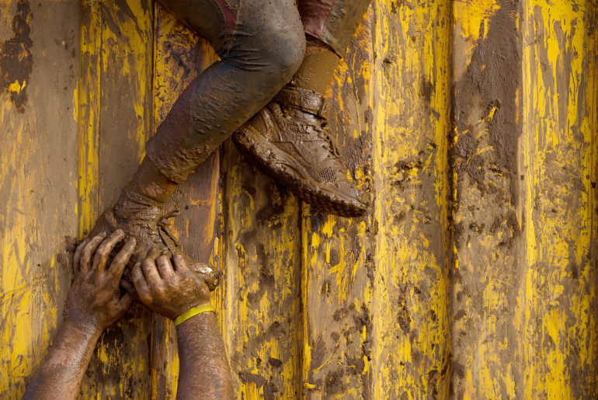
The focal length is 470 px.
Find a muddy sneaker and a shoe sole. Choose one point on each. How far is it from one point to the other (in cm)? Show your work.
Muddy sneaker: at (301, 151), depth ≈ 83.8 cm
Shoe sole: at (293, 175), depth ≈ 82.7 cm
Gap in the image plane ≈ 4.6 cm
Depth gap = 83.8 - 82.7 = 1.1 cm
Distance = √(gap in the image plane² + depth gap²) = √(4.6² + 1.1²) = 4.7 cm
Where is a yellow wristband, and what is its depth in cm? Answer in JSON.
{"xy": [193, 313], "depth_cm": 84.4}
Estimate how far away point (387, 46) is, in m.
0.939
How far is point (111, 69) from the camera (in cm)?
92.3
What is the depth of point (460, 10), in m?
0.920
